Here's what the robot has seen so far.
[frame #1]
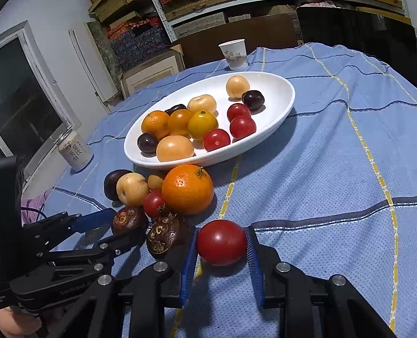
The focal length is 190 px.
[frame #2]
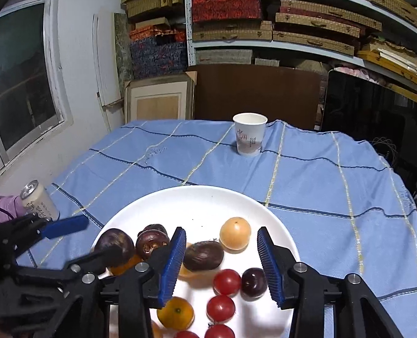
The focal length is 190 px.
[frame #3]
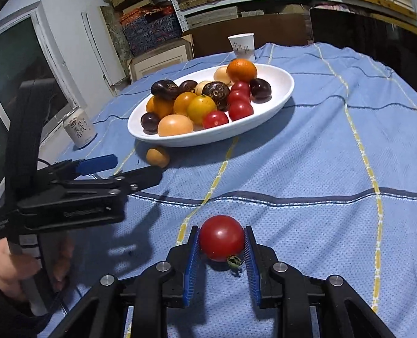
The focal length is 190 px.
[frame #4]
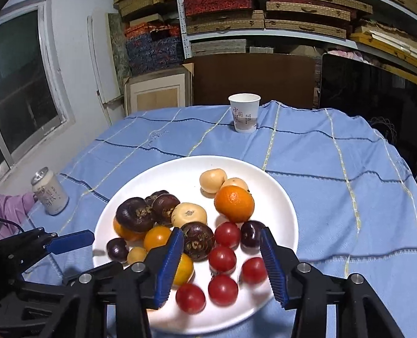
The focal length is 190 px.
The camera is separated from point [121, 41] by one hundred twenty-four centimetres.
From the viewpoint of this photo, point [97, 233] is twenty-one centimetres away.
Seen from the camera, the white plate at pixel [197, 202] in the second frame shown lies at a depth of twenty-eight centimetres.
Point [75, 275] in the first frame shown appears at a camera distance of nine centimetres.
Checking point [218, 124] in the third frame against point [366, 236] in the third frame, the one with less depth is point [366, 236] in the third frame.
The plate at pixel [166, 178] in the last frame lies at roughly thirty centimetres from the camera.
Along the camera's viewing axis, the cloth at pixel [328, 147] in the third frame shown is sixteen centimetres out.
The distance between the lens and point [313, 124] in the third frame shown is nineteen centimetres.
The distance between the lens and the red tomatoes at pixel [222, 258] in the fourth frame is seventeen centimetres.
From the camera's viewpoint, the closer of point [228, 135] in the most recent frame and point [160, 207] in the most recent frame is point [160, 207] in the most recent frame.
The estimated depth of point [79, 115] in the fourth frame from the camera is one hundred fifteen centimetres.
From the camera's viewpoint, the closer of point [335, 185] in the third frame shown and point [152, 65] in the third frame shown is point [335, 185] in the third frame shown.
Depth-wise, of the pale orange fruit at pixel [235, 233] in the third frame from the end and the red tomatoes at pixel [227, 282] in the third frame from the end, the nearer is the red tomatoes.
